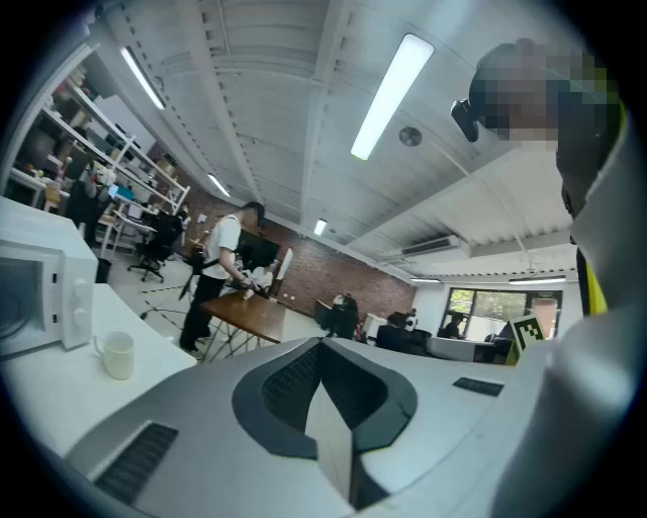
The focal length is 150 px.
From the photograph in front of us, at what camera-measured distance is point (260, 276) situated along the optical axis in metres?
3.171

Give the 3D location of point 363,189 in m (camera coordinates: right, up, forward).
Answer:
(0.676, 1.215, 2.504)

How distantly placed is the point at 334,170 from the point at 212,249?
211.4cm

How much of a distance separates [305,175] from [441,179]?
2.023 meters

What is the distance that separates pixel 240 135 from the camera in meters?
2.066

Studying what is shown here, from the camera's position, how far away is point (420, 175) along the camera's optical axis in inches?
66.90

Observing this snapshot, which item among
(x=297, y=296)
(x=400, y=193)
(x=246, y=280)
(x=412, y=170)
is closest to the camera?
(x=246, y=280)

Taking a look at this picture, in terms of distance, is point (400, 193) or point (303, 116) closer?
point (303, 116)

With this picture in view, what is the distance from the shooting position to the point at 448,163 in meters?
1.315

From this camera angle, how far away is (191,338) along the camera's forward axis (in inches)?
45.16

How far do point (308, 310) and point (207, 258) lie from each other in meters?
3.895

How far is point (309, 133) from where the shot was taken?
151.7 centimetres

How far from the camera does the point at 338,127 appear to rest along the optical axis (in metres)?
1.527

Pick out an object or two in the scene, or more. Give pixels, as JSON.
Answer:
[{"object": "microwave", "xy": [35, 298]}, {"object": "cup", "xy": [117, 354]}]

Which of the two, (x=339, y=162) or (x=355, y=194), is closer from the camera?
(x=339, y=162)

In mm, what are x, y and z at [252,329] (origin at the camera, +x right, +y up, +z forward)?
(-471, -458, 891)

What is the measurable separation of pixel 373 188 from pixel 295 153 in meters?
1.424

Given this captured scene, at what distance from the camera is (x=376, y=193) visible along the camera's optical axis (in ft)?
8.043
